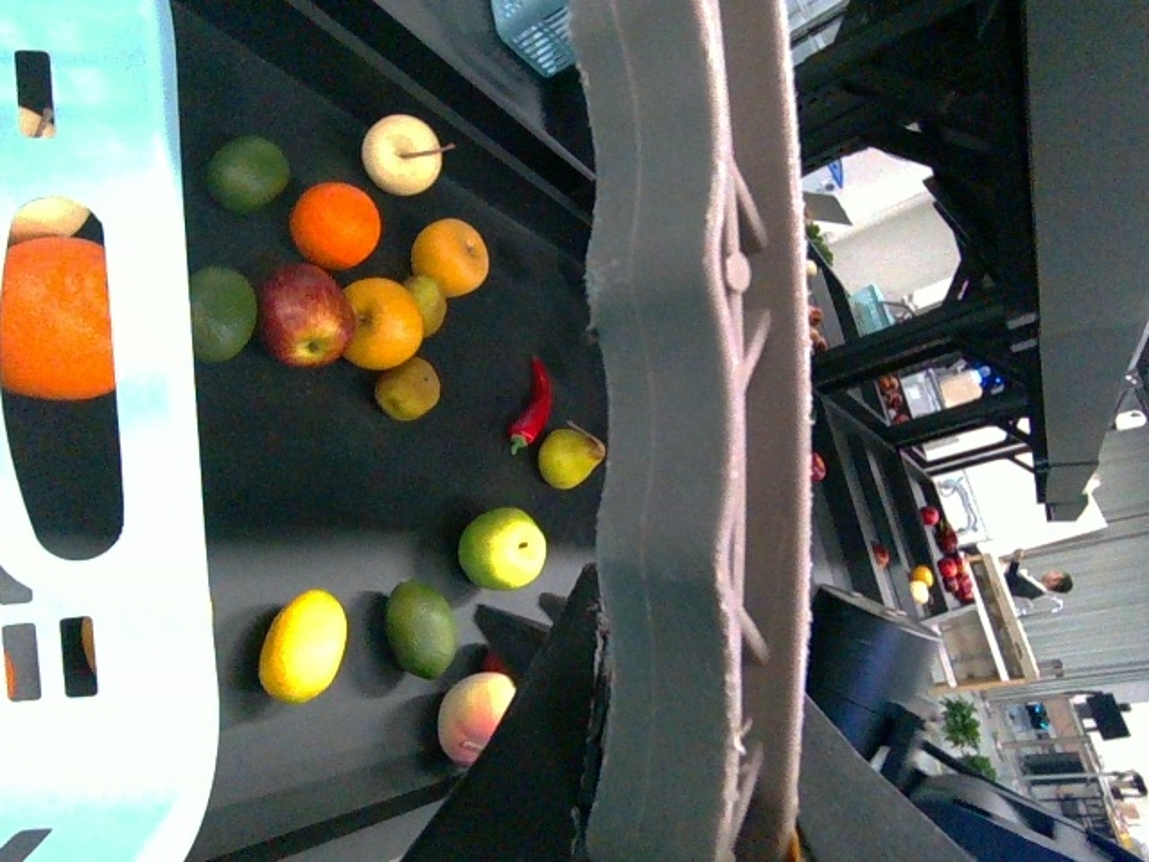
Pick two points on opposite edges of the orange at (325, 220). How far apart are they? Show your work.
Actual size: about 7.5 cm
Edge pixels: (295, 205), (375, 245)
Size in pixels = sqrt((375 - 295)^2 + (245 - 205)^2) = 89 px
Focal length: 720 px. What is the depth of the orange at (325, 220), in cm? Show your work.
Depth = focal length * actual size / size in pixels = 720 * 7.5 / 89 = 60.7 cm
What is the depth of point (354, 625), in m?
0.573
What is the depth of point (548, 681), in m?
0.074
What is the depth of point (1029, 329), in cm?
77.6
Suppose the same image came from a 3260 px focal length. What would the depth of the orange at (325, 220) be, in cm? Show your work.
Depth = focal length * actual size / size in pixels = 3260 * 7.5 / 89 = 274.7 cm
